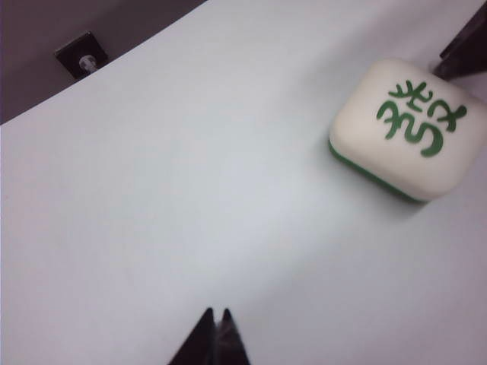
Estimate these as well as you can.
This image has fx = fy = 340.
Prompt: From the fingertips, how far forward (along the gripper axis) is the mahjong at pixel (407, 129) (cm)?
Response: 16.9 centimetres

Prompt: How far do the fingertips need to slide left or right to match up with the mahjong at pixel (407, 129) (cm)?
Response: right: 11.9 centimetres

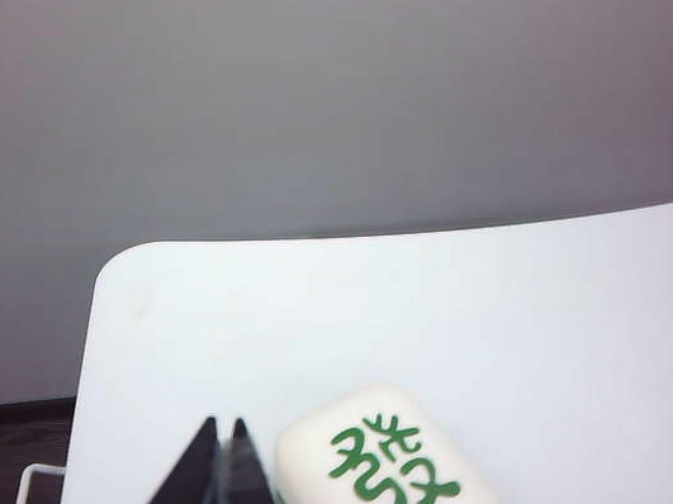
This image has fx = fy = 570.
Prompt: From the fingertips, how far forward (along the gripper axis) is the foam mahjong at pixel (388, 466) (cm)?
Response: 11.4 centimetres

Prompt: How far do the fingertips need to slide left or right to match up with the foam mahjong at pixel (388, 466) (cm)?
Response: right: 6.0 centimetres

